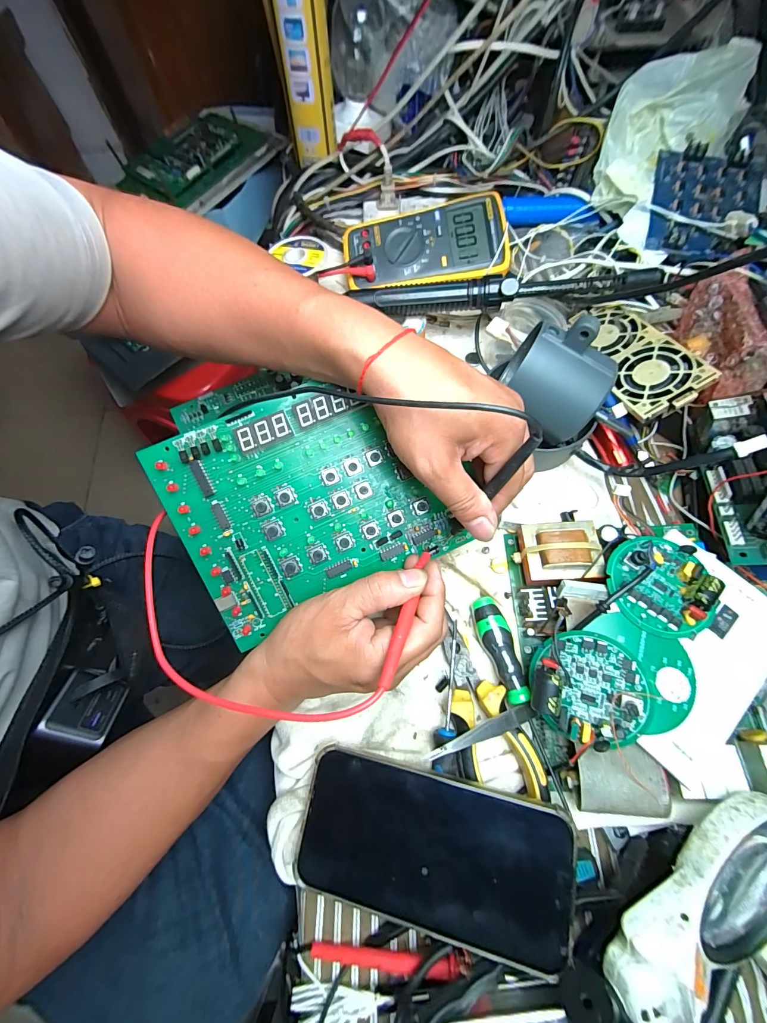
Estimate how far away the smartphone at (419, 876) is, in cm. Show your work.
Opposite edges: (305, 819), (574, 898)
Real span across the view ≈ 17.1 cm
Span in pixels = sqrt((574 - 305)^2 + (898 - 819)^2) = 280 px
Focal length ≈ 370 px
Distance = focal length * real span / span in pixels = 370 * 17.1 / 280 = 22.6 cm
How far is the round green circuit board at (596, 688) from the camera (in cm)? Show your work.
Opposite edges: (529, 686), (648, 687)
Real span across the view ≈ 7.8 cm
Span in pixels = sqrt((648 - 529)^2 + (687 - 686)^2) = 119 px
Distance = focal length * real span / span in pixels = 370 * 7.8 / 119 = 24.3 cm
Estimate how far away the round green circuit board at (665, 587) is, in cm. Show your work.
Opposite edges: (607, 585), (724, 585)
Real span across the view ≈ 8.2 cm
Span in pixels = 724 - 607 = 117 px
Distance = focal length * real span / span in pixels = 370 * 8.2 / 117 = 25.9 cm
